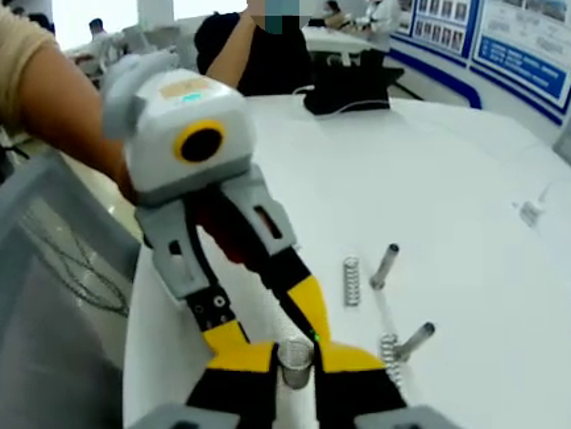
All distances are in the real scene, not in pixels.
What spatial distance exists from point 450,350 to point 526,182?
1.591 ft

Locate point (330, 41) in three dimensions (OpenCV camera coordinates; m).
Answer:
(0.312, -1.251, 1.709)

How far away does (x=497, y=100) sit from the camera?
1839 mm

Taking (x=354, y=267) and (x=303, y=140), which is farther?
(x=303, y=140)

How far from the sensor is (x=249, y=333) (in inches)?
9.00

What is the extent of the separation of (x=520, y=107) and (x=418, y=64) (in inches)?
68.11

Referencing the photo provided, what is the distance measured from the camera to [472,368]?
0.190m

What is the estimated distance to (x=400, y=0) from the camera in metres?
2.875

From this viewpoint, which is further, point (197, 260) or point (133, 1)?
point (133, 1)

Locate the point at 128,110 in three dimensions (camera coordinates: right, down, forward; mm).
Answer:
(-81, -53, 119)

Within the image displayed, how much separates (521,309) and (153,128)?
15.53 inches

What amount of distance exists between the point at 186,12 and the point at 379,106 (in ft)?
14.147

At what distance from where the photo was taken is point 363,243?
31.1 cm

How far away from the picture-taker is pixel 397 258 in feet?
0.968

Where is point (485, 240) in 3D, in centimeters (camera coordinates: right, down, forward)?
(27.9, 3.8, 31.3)

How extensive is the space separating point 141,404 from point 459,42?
3.392m

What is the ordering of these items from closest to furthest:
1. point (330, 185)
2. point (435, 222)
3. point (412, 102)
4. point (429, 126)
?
point (435, 222) → point (330, 185) → point (429, 126) → point (412, 102)

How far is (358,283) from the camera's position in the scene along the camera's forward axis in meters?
0.265

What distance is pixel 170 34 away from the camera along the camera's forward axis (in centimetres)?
341.8

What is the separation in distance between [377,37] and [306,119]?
2.184 meters

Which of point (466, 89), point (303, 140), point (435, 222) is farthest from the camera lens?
point (466, 89)

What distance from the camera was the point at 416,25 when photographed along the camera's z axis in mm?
2726

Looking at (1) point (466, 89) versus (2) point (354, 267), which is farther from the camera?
(1) point (466, 89)
